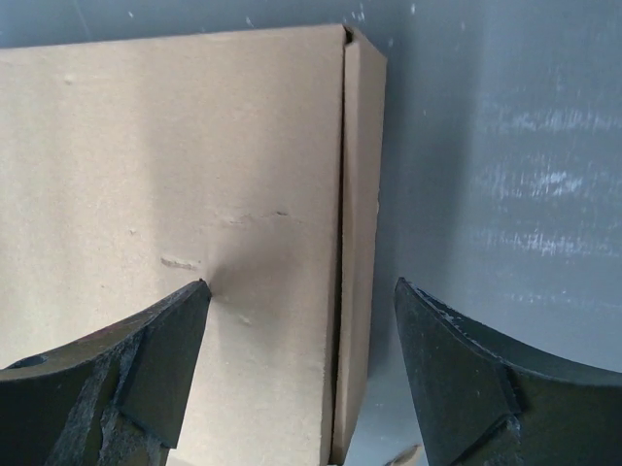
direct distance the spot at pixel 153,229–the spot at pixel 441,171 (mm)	133
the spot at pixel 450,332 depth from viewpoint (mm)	94
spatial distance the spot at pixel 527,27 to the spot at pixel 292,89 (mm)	104
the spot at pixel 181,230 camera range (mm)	152
